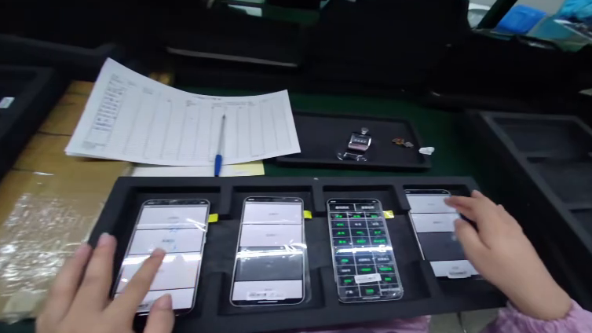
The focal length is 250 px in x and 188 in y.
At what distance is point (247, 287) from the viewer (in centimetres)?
24.8

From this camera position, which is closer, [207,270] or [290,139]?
[207,270]

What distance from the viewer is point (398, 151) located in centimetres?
41.4

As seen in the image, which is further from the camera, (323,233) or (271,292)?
(323,233)

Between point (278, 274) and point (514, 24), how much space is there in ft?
4.323

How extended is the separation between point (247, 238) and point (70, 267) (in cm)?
14.9

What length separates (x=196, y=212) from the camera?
0.307 meters

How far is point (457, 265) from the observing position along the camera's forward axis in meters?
0.277

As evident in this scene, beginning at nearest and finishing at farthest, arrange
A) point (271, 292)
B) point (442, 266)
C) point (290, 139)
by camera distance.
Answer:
1. point (271, 292)
2. point (442, 266)
3. point (290, 139)

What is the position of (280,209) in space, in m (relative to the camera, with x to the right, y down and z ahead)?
(-0.019, 0.073, 0.315)

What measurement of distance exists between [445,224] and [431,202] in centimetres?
4.4

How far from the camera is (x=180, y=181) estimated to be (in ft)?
1.049

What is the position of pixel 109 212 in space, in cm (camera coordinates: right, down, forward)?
(-20.8, 7.0, 29.1)

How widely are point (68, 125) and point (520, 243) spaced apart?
0.596m

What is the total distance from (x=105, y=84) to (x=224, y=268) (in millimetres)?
380

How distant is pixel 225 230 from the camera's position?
0.970 feet

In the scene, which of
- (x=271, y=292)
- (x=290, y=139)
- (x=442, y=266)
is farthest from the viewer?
(x=290, y=139)

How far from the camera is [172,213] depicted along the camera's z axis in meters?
0.304

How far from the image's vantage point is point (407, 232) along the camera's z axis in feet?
1.020

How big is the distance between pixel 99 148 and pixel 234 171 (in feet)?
0.556

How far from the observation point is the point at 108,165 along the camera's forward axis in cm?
34.7

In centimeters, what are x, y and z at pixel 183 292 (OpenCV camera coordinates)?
(-11.4, 17.0, 24.4)
